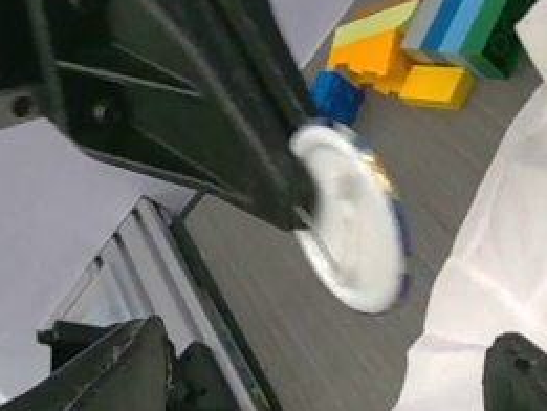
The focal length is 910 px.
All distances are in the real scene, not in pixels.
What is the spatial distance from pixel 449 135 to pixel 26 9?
39.3cm

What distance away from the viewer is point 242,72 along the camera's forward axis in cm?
20.1

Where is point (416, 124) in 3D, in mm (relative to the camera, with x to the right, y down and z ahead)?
(99, -55, 621)

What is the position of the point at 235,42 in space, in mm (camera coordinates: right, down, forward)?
(-8, -36, 207)

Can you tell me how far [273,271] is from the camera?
2.201 feet

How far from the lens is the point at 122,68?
0.226 metres

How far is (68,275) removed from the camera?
87.5cm

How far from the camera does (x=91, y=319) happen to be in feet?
2.722

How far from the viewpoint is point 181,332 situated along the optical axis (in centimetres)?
71.3

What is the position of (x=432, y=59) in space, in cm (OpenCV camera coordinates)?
(10.7, -9.7, 60.5)

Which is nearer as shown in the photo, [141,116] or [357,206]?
[357,206]

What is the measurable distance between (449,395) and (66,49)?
330 mm

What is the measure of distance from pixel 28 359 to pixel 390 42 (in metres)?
0.317

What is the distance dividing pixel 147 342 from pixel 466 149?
46.2 cm

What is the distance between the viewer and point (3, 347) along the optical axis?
20.40 inches

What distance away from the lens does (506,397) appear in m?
0.124

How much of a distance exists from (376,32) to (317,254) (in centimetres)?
47.5

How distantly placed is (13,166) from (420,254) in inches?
15.69

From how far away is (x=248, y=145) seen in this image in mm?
200
